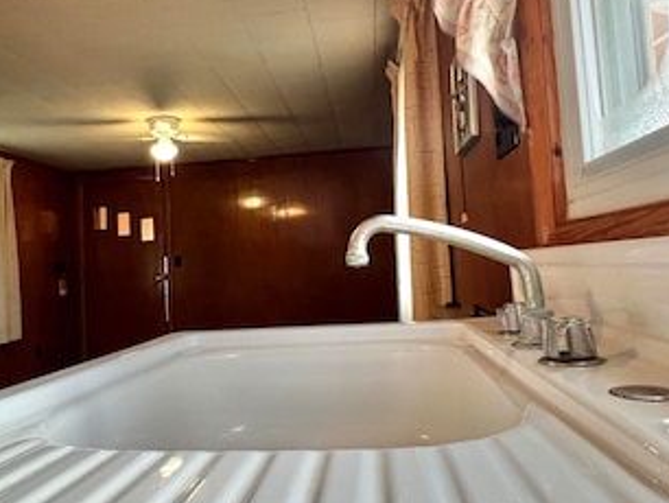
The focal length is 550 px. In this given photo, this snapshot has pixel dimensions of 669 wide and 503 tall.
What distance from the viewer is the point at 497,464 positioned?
16.2 inches

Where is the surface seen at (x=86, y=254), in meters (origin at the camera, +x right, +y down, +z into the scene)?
(-2.58, 0.03, 5.34)

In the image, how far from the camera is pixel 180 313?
5.19 m

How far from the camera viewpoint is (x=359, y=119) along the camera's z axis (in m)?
4.06

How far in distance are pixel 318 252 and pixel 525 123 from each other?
13.5 ft

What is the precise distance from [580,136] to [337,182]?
4.26 meters

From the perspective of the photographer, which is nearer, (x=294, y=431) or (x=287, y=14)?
(x=294, y=431)

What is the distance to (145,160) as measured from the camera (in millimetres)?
4991

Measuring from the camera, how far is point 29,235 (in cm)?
463

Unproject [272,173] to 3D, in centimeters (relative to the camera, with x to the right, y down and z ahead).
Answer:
(-64, -75, 515)

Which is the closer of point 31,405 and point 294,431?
point 31,405

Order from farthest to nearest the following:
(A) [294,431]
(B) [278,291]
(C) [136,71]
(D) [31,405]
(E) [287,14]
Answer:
1. (B) [278,291]
2. (C) [136,71]
3. (E) [287,14]
4. (A) [294,431]
5. (D) [31,405]

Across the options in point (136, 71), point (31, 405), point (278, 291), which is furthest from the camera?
point (278, 291)

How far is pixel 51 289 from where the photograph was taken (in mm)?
4930

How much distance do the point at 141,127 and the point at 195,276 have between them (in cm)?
176

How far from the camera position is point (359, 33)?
261cm

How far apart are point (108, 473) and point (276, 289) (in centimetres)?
476

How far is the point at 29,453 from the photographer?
1.44 ft

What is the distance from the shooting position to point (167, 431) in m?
0.91

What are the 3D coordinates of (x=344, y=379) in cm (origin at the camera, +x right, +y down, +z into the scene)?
(1, 23, 103)

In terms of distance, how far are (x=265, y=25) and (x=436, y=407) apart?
1997mm

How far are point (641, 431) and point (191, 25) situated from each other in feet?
7.91

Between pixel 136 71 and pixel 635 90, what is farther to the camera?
pixel 136 71
